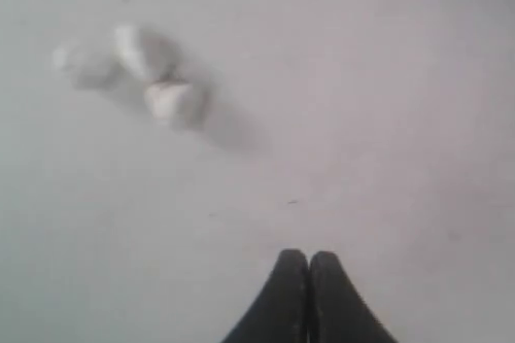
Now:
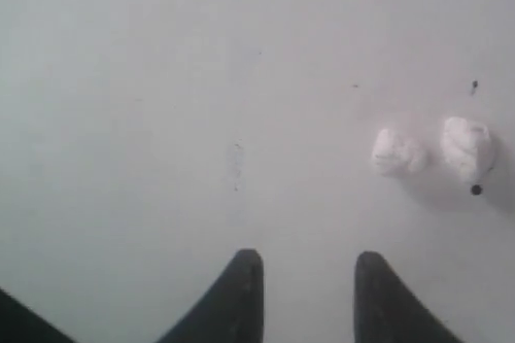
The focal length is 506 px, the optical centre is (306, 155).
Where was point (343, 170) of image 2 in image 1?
[43, 103]
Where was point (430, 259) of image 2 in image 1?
[154, 163]
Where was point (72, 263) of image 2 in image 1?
out of view
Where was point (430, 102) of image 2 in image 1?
[94, 18]
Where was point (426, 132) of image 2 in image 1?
[102, 46]
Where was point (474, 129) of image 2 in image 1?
[140, 31]
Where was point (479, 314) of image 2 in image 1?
[217, 201]
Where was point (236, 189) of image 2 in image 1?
out of view
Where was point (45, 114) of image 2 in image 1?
out of view
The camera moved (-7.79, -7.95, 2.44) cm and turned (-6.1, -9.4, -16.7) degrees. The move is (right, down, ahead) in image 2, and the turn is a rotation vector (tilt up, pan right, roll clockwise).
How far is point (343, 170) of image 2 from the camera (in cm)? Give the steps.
Same point in image 1: (43, 103)
Lens distortion: small
With the camera's turn undone = (43, 103) rotated by (6.1, 9.4, 16.7) degrees = (167, -6)
Disparity in x = 167 − 343 = -176 px
Pixels from centre = 167 − 306 = -139 px
Depth = (focal length × move right − pixels from centre × move ahead) ÷ disparity = (506 × (-7.79) − (-139) × 2.44) ÷ (-176) = (-3941.74 − (-339.16)) ÷ (-176) = -3602.58 ÷ (-176) = 20.5 cm
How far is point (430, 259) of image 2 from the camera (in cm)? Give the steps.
Same point in image 1: (154, 163)
Lens distortion: small
With the camera's turn undone = (154, 163) rotated by (6.1, 9.4, 16.7) degrees = (251, 79)
Disparity in y = 79 − 259 = -180 px
Pixels from centre = 79 − 155 = -76 px
Depth = (focal length × move down − pixels from centre × move ahead) ÷ disparity = (506 × (-7.95) − (-76) × 2.44) ÷ (-180) = (-4022.7 − (-185.44)) ÷ (-180) = -3837.26 ÷ (-180) = 21.3 cm
